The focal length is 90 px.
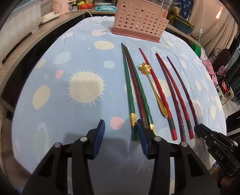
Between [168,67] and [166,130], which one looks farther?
[168,67]

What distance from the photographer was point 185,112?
0.15 meters

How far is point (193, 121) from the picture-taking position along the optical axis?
0.15 meters

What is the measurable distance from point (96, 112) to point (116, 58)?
0.412ft

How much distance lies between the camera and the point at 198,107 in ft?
0.55

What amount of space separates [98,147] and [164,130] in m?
0.10

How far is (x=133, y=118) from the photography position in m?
0.13

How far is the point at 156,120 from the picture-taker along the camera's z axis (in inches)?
5.40

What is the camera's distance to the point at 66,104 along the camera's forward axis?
12.6 centimetres

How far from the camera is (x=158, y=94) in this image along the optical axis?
0.16 metres

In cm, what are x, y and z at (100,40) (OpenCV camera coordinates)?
(-5.6, -15.9, 22.0)

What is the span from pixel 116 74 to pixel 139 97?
0.197 feet

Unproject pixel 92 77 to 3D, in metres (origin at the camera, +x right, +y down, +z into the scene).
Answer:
(-0.050, -0.036, 0.157)

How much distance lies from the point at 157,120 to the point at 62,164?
0.14 meters

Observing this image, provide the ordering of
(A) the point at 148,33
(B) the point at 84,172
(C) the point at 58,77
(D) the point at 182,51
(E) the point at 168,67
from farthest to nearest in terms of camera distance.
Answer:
(D) the point at 182,51, (A) the point at 148,33, (E) the point at 168,67, (C) the point at 58,77, (B) the point at 84,172

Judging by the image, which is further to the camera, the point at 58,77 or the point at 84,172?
the point at 58,77

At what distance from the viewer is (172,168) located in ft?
0.32
